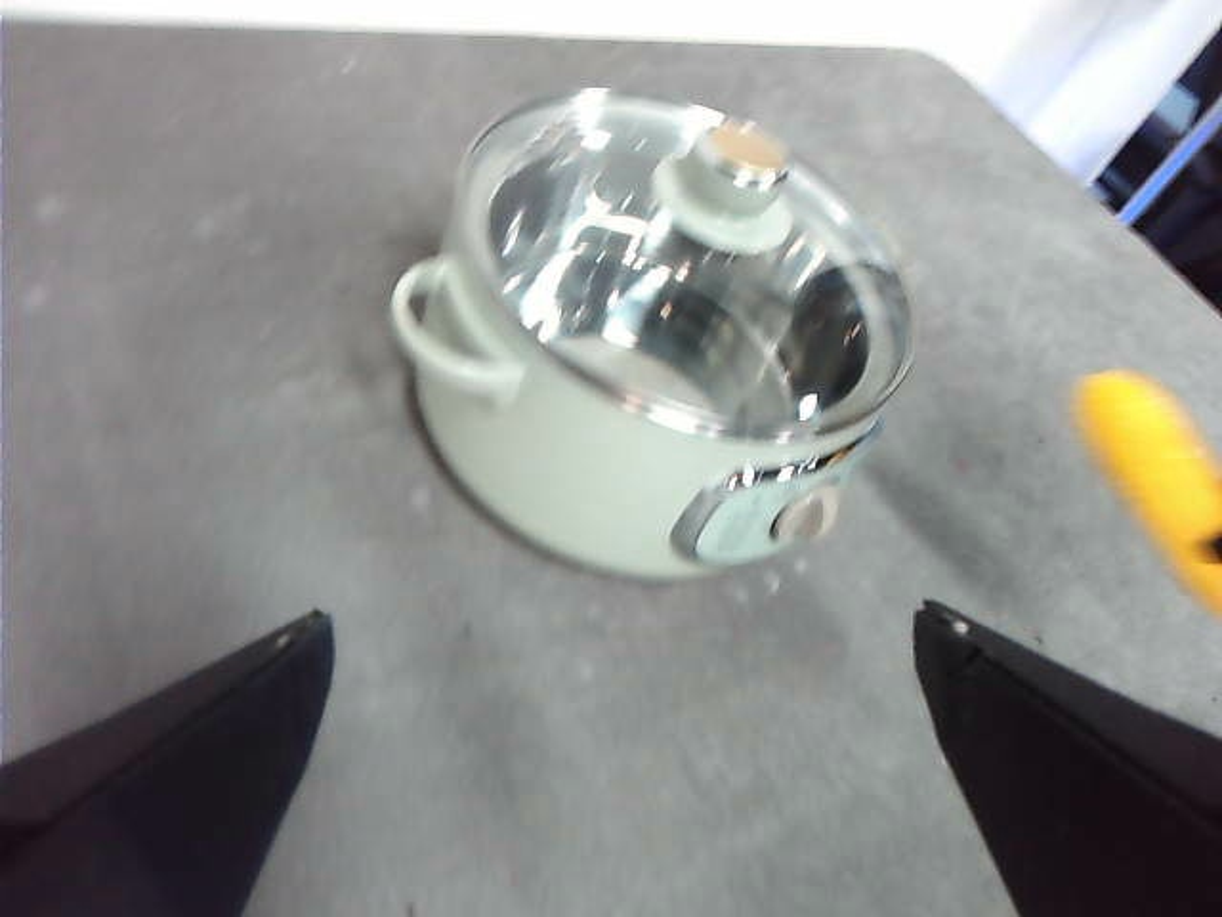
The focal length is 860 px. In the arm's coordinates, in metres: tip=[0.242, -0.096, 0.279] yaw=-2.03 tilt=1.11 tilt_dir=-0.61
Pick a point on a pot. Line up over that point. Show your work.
Pot: at (631, 459)
Spot straight below the gripper: below the image
Error right in the image ≈ 0.046 m
Error up in the image ≈ 0.177 m
Image right, in the arm's axes = (cos(yaw), sin(yaw)) = (cos(-2.03), sin(-2.03)) = (-0.443, -0.896)
Image up, in the arm's axes = (-sin(yaw), cos(yaw)) = (0.896, -0.443)
Move = error right × image right + error up × image up = 0.046 × (-0.443, -0.896) + 0.177 × (0.896, -0.443) = (0.138, -0.120) m
Goal = tip + move = (0.242, -0.096) + (0.138, -0.120) = (0.380, -0.216) m
Length of the move = √(0.138² + (-0.120)²) = 0.183 m
Lined up already (within 0.02 m)? 0.183 ≥ 0.02, so no
